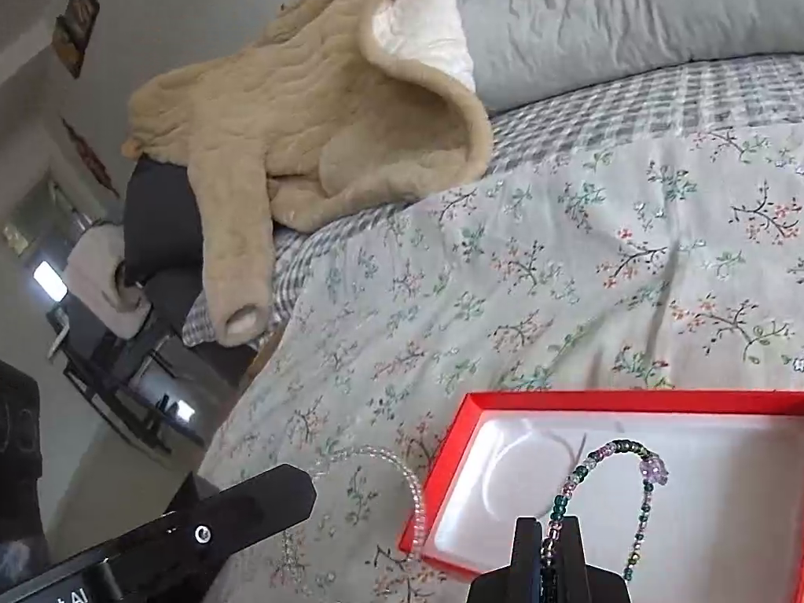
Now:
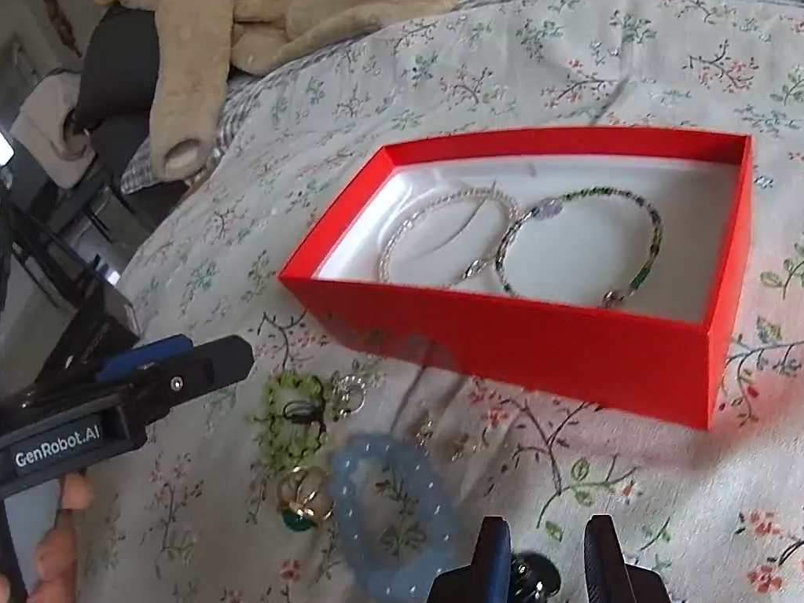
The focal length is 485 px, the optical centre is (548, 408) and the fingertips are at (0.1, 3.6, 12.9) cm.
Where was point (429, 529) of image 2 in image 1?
out of view
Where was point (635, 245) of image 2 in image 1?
[728, 513]
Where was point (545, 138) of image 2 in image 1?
[628, 397]
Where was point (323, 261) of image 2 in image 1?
[436, 525]
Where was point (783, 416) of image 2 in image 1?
out of view
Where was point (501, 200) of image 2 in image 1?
[595, 456]
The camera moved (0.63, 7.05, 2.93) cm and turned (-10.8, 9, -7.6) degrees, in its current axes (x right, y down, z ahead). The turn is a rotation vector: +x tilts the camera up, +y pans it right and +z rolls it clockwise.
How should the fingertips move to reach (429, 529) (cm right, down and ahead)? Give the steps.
Match in image 1: out of view, so can't triangulate
Depth ≈ 16.3 cm
Right of the camera ≈ -4.2 cm
Down from the camera ≈ 4.2 cm
From the fingertips = (right, down, depth) − fingertips = (-4.2, 4.2, 16.3) − (0.1, 3.6, 12.9) = (-4.3, 0.6, 3.4) cm
Between the fingers? no
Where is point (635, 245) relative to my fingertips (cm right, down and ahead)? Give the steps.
Match in image 1: (728, 513)
Lens distortion: too large to triangulate
Depth ≈ 15.4 cm
Right of the camera ≈ 2.9 cm
Down from the camera ≈ -5.4 cm
From the fingertips = (right, down, depth) − fingertips = (2.9, -5.4, 15.4) − (0.1, 3.6, 12.9) = (2.8, -9.0, 2.5) cm
Between the fingers? no
